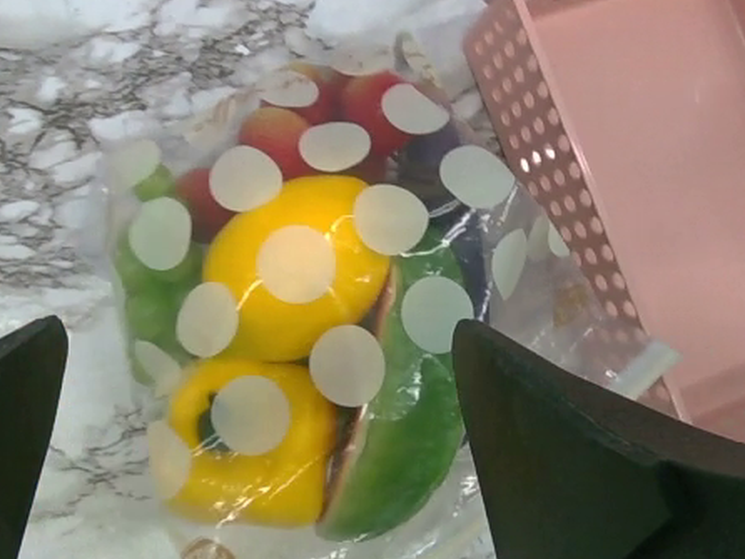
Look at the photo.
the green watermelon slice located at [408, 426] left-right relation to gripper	right
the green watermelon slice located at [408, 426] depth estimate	24.8 cm
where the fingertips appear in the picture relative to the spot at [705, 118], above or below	below
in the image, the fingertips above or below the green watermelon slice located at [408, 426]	above
